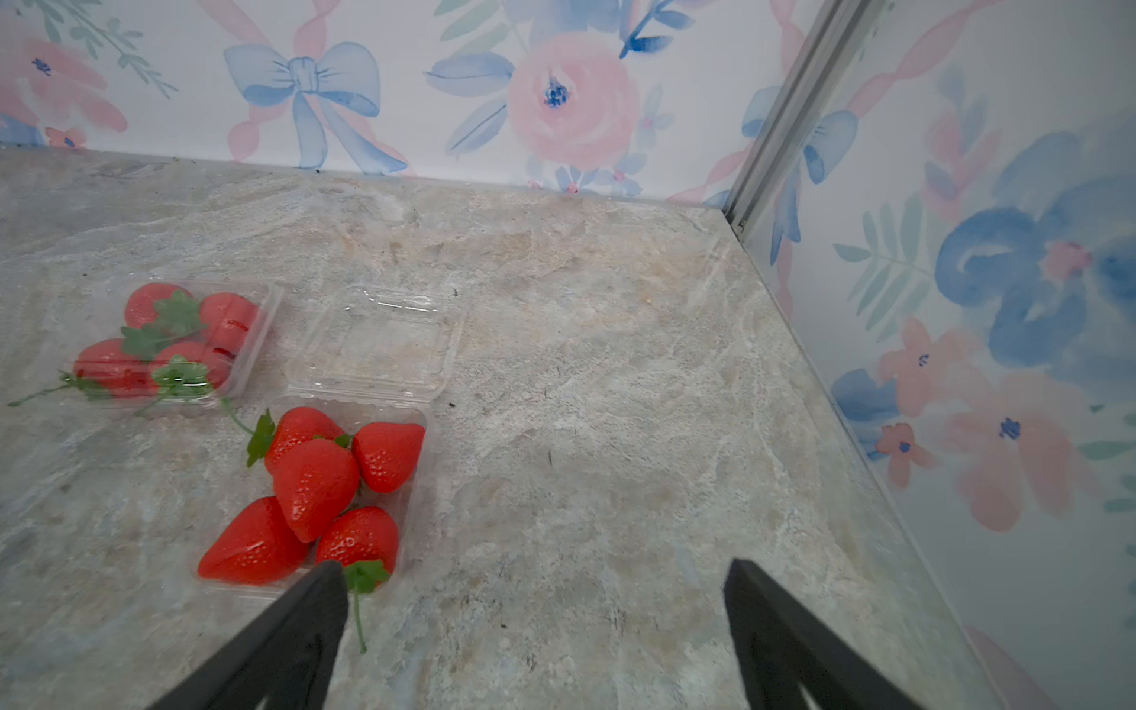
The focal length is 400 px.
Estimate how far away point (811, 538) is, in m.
0.26
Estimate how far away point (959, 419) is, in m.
0.29
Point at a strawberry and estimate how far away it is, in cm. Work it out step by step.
Location: (258, 553)
Edge pixels: (229, 525), (268, 582)
Size in the image = √((268 - 229)² + (582 - 525)²) = 69 px
Physical size ≈ 3.2 cm
Depth = focal length × physical size / size in the image = 400 × 3.2 / 69 = 18.6 cm
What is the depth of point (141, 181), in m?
0.39
